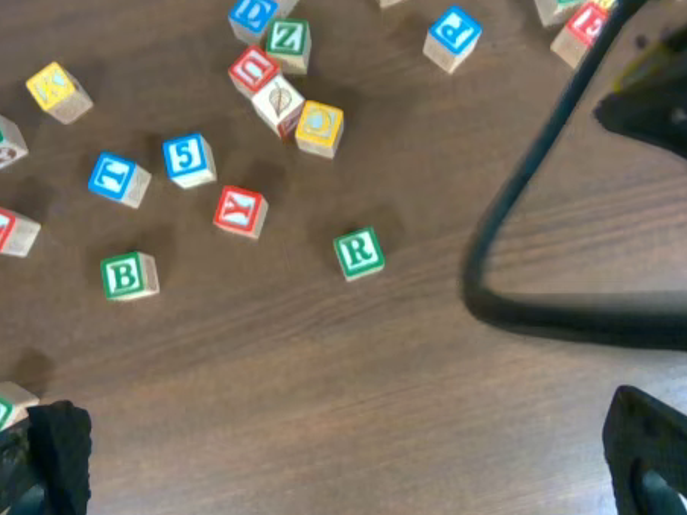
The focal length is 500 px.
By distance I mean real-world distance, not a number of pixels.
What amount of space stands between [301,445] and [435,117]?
0.278 meters

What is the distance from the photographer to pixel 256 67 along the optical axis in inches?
14.89

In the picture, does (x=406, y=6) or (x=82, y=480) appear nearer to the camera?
(x=82, y=480)

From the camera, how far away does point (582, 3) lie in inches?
14.97

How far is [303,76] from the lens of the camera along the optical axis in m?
0.409

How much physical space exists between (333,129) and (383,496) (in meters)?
0.275

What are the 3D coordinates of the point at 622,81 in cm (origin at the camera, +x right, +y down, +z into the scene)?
(13.5, -8.6, 24.0)

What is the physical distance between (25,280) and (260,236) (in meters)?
0.196

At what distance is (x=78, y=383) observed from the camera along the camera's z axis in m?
0.381

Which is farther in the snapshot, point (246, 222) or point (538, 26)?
point (538, 26)

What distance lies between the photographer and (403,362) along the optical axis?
0.378 m

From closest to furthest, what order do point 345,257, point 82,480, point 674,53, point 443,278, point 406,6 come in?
point 82,480
point 674,53
point 345,257
point 443,278
point 406,6

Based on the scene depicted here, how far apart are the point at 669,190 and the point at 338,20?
300 mm

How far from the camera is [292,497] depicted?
14.47 inches

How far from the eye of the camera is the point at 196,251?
39.2 cm

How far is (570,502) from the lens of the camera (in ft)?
1.190

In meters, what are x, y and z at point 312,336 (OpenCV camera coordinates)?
(-0.024, 0.061, 0.382)

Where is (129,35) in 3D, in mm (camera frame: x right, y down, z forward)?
(-185, -192, 418)

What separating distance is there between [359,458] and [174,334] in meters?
0.171

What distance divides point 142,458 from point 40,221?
0.685 ft

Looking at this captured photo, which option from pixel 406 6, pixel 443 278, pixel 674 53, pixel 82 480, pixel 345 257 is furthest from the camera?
pixel 406 6

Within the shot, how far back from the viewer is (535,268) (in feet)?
1.259

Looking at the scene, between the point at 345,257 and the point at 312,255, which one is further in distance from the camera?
the point at 312,255
